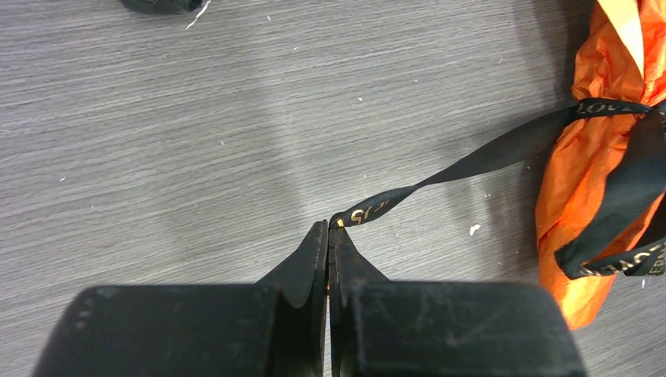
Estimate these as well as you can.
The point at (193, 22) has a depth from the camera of 21 cm.
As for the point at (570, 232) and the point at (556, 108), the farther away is the point at (556, 108).
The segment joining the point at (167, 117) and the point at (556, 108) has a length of 29 cm.
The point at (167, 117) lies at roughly 21 cm from the camera.
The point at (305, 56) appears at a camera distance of 22 cm.
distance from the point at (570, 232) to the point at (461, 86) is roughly 13 cm
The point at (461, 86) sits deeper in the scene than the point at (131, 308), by 22 cm.
